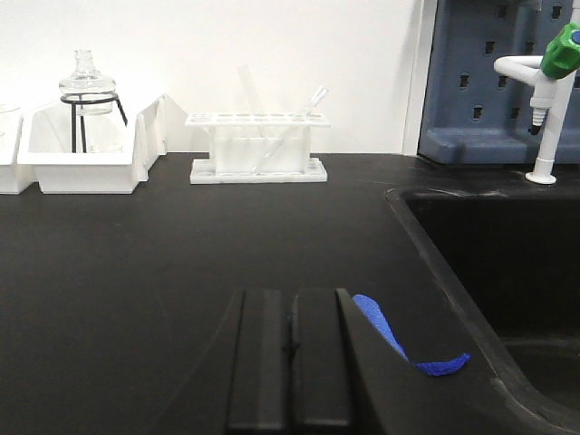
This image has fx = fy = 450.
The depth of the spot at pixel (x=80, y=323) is 15.8 in.
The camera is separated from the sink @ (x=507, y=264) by 29.0 in.
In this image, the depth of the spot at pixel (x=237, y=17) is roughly 30.5 in.
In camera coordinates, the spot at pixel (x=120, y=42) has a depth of 30.7 in.
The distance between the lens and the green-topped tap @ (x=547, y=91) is 21.1 in.
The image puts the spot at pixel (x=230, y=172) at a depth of 29.3 in.
